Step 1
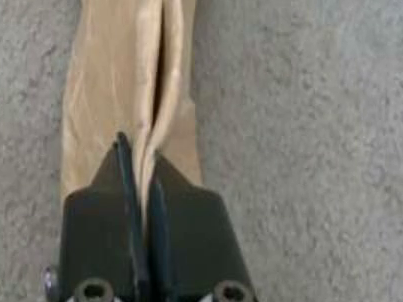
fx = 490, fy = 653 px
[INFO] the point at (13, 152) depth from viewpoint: 168 millimeters
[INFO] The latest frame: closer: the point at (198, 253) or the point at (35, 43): The point at (198, 253)
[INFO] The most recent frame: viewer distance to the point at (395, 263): 184 millimeters
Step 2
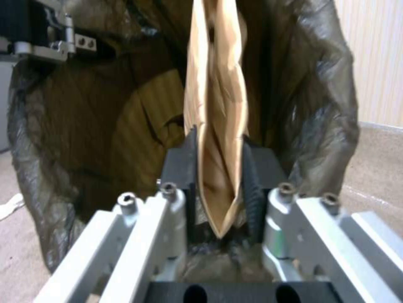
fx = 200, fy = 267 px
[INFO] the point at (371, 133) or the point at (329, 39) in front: The point at (329, 39)
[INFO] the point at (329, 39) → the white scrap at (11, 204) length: 1165 millimeters
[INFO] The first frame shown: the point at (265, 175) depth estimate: 184 millimeters
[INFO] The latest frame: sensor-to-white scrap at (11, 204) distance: 858 millimeters
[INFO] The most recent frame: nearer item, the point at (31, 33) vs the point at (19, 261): The point at (31, 33)
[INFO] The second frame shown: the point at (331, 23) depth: 143 millimeters
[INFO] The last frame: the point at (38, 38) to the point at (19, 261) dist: 691 millimeters
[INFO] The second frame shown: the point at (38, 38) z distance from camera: 162 millimeters
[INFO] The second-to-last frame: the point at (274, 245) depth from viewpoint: 175 millimeters
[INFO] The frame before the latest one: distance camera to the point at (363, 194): 191 millimeters
